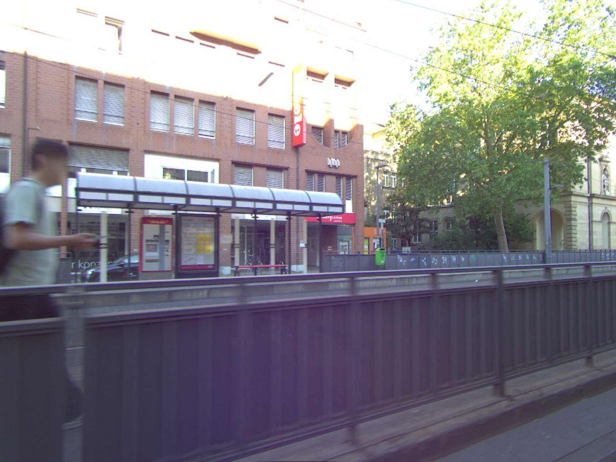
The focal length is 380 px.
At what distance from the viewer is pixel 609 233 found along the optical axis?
40.5 m

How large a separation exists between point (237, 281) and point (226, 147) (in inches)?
516

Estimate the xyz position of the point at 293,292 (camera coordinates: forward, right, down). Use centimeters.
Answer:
(1121, -46, 175)

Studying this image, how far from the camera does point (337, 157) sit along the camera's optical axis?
2683cm

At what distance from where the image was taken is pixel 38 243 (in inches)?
83.0

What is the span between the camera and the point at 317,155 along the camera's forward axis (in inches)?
1017

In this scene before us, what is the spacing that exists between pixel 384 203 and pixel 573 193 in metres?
18.3

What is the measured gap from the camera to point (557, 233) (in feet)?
121

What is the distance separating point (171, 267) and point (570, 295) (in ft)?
35.7

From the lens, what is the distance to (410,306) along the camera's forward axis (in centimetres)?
891

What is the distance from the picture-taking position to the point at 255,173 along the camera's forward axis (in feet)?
77.8

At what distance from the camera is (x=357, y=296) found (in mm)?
10559

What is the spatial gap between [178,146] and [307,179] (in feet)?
28.7

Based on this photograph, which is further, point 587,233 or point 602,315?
point 587,233

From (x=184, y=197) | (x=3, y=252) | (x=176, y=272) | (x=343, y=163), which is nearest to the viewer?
(x=3, y=252)

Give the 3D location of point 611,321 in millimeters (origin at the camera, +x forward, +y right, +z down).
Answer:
(4001, 3151, 907)

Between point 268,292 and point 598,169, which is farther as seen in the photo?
point 598,169

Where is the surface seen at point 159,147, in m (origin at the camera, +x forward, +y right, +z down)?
(20.55, -8.08, -4.39)

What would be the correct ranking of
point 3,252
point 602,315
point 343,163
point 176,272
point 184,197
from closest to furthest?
point 3,252
point 602,315
point 184,197
point 176,272
point 343,163

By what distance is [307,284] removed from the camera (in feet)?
39.5

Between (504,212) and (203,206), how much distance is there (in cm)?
3007

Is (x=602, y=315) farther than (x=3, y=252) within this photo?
Yes

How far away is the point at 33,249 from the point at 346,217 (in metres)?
25.5
